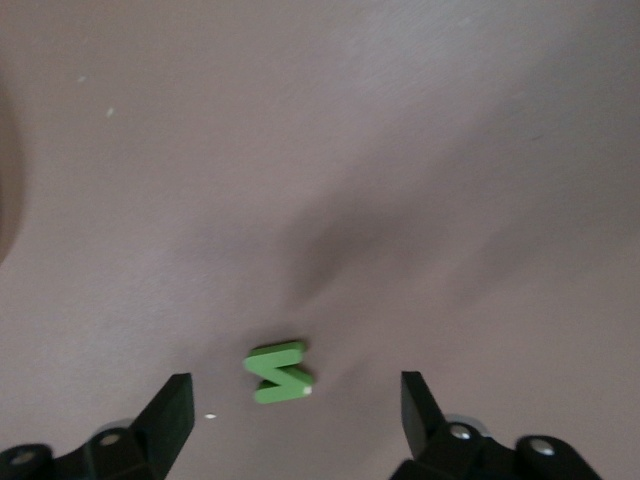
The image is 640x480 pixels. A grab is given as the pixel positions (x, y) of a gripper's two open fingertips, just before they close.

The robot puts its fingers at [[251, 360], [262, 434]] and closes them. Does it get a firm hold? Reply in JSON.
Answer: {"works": false, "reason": "finger_hits_object"}

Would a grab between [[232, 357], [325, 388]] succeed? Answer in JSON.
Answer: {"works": true}

